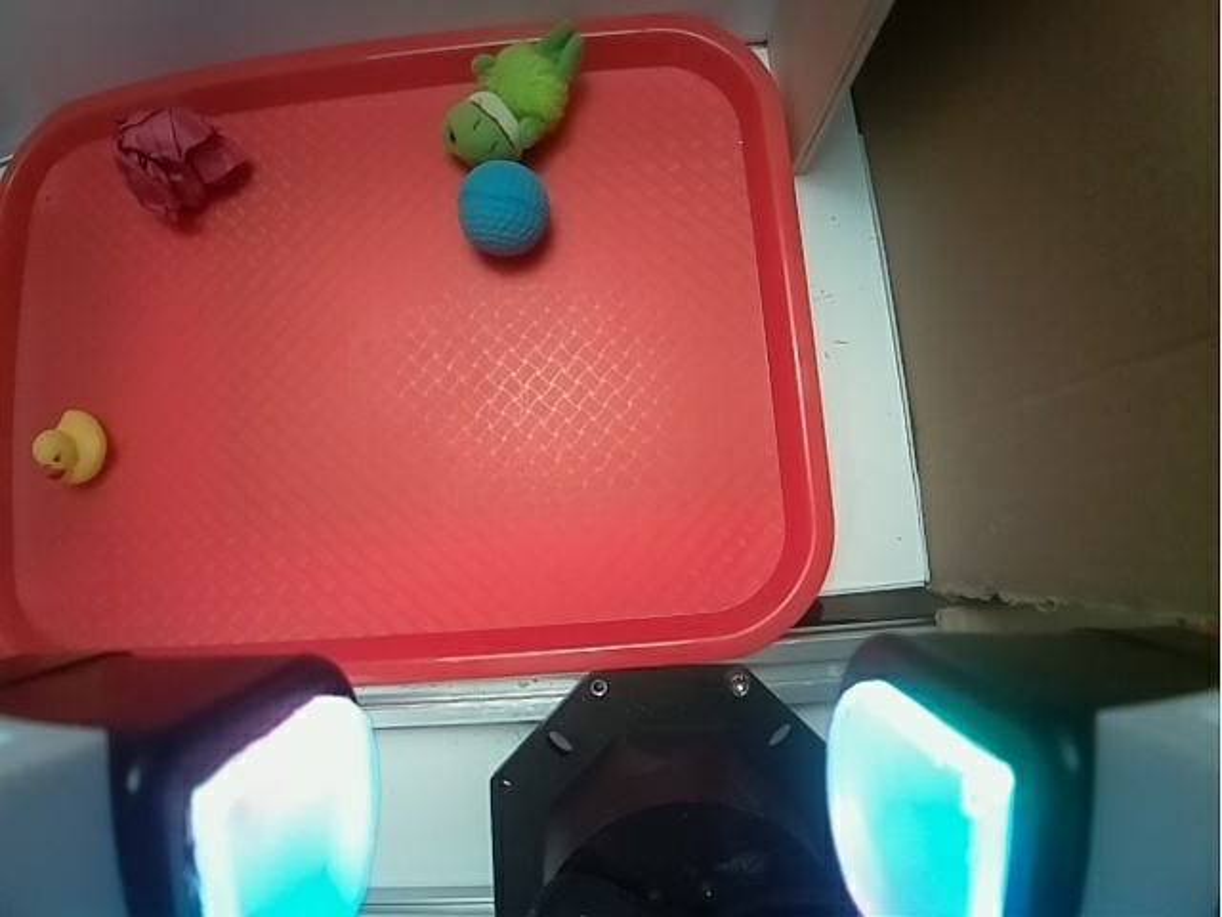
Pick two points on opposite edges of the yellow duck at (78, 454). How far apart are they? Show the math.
True size: about 3.1 cm
Opposite edges: (55, 427), (95, 474)
Size in pixels = sqrt((95 - 55)^2 + (474 - 427)^2) = 62 px
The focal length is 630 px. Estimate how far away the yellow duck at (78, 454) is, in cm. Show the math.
Depth = focal length * true size / size in pixels = 630 * 3.1 / 62 = 31.5 cm
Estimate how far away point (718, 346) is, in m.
0.321
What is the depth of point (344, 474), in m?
0.317
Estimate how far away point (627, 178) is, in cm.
32.9
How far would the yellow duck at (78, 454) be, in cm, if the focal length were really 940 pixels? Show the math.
Depth = focal length * true size / size in pixels = 940 * 3.1 / 62 = 47.0 cm
